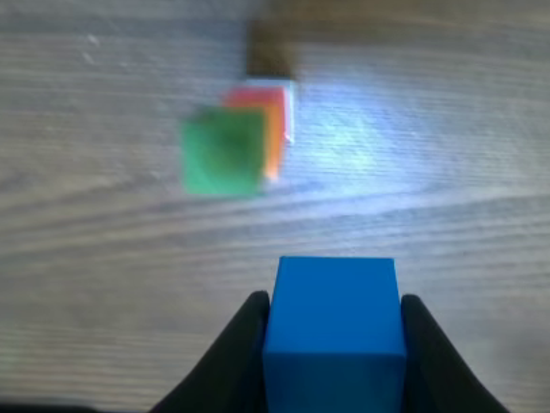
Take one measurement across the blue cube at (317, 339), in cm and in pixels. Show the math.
Physical size ≈ 2.5 cm
Edge pixels: (266, 339), (403, 339)
Size in pixels = 403 − 266 = 137 px
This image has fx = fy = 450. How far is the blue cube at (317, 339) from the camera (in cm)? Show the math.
Distance from the camera = focal length × physical size ÷ size in pixels = 450 × 2.5 ÷ 137 = 8.2 cm
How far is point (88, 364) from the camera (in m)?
0.33
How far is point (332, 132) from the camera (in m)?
0.25
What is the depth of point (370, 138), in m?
0.25
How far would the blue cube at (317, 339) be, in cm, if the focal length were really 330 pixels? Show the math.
Distance from the camera = focal length × physical size ÷ size in pixels = 330 × 2.5 ÷ 137 = 6.0 cm
